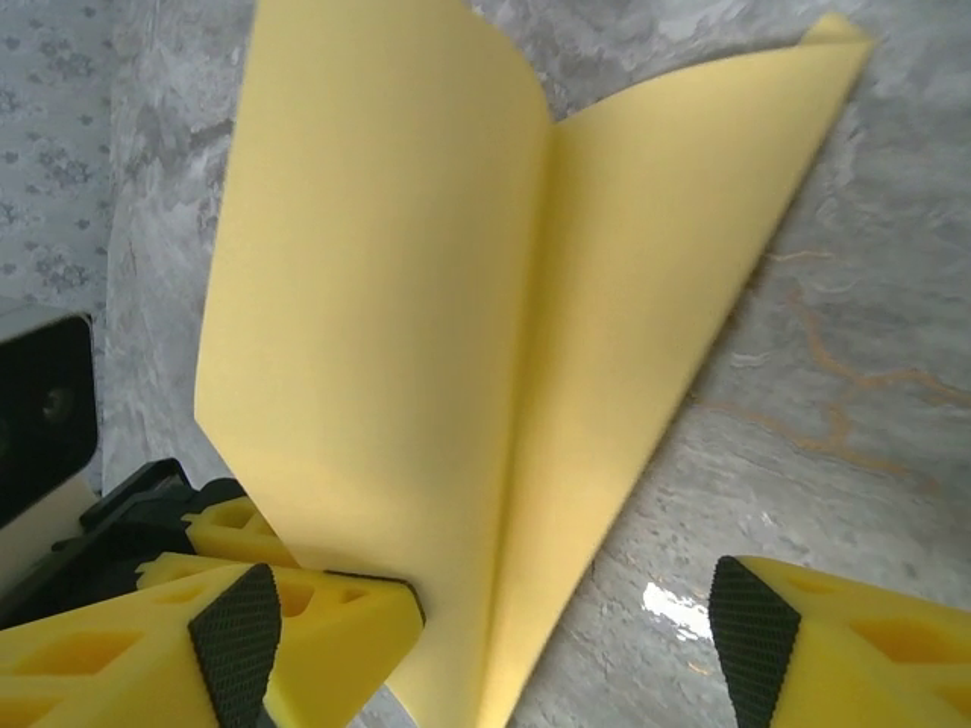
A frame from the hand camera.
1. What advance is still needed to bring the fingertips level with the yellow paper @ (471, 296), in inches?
2.1
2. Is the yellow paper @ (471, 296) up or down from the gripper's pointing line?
up
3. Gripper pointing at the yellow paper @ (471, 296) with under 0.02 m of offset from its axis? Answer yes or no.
No.
